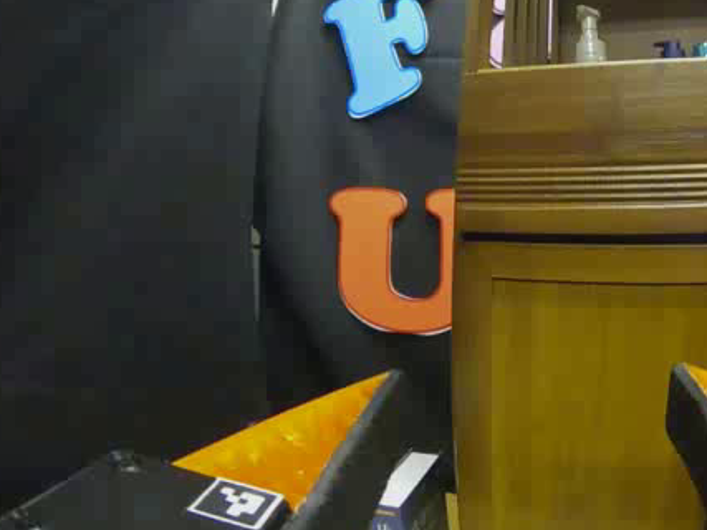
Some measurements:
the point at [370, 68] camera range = 94 cm
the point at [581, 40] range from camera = 63 cm
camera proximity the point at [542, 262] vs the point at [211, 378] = the point at [542, 262]
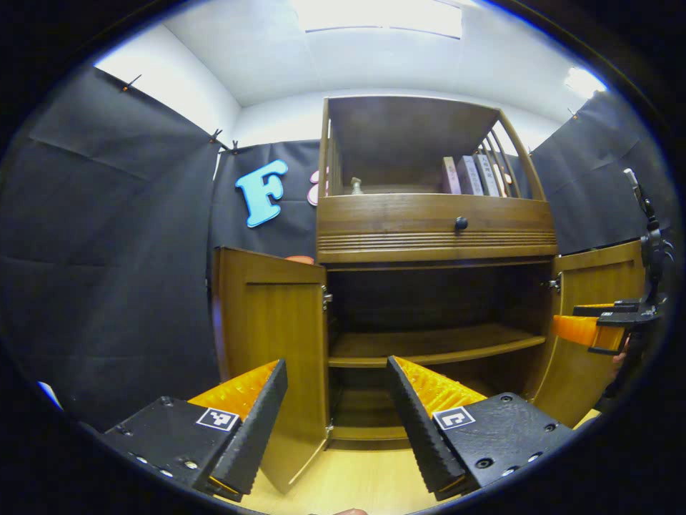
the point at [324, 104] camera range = 52 cm
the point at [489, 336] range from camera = 48 cm
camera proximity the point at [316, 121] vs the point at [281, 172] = the point at [281, 172]
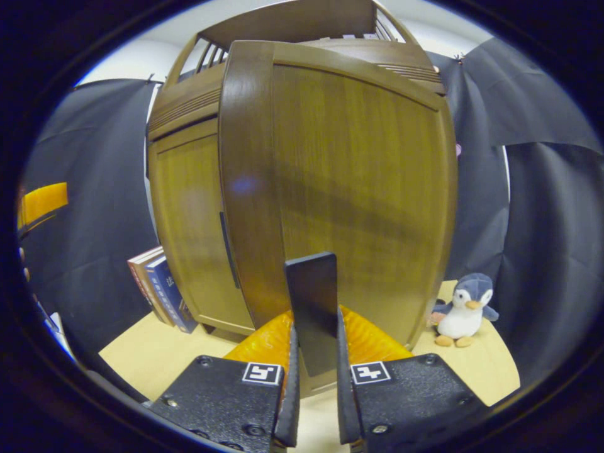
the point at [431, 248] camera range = 25 cm
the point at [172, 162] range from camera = 31 cm
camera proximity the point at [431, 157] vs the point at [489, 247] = the point at [431, 157]
